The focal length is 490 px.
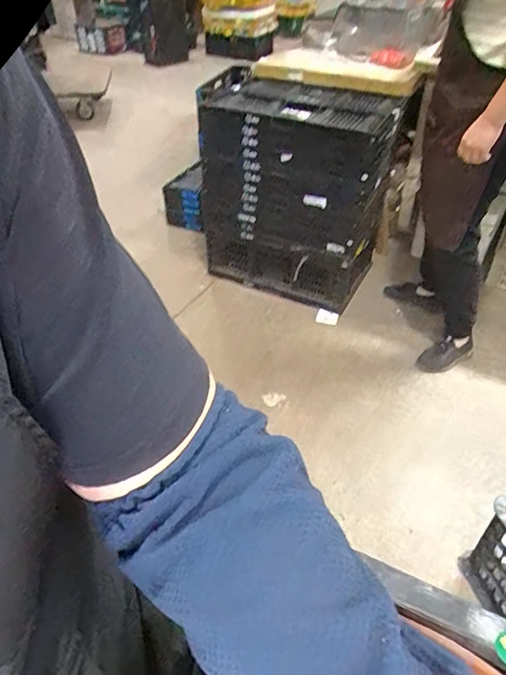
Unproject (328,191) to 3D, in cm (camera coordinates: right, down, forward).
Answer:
(26.1, -50.3, 168.4)

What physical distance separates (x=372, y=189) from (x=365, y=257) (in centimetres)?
27.8

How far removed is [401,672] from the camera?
0.221 m

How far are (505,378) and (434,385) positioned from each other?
1.025 feet

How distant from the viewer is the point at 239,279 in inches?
81.04

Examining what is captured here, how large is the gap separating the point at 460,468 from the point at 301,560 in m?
1.338

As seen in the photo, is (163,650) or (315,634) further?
(163,650)

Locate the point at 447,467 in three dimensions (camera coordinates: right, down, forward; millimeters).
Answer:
(565, 377, 1416)

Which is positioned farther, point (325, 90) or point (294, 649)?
point (325, 90)

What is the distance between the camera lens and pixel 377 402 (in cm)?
167.6

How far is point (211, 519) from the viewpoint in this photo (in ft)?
0.862

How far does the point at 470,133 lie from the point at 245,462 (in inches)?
52.80

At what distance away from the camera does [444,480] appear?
4.520 ft

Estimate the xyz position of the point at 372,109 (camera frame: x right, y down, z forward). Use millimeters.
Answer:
(376, -715, 1528)

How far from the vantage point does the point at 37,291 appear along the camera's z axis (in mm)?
198

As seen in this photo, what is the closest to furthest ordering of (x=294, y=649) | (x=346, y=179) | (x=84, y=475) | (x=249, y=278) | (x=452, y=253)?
(x=294, y=649) < (x=84, y=475) < (x=346, y=179) < (x=452, y=253) < (x=249, y=278)

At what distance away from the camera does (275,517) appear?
0.264 meters

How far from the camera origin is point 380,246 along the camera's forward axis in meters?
2.340

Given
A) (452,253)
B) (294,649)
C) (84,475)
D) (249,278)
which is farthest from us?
(249,278)

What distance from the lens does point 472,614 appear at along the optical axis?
30.0 cm

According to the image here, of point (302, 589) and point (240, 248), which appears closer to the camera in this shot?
point (302, 589)

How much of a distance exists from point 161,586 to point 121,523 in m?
0.042

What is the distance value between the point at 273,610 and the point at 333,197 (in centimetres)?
160.7
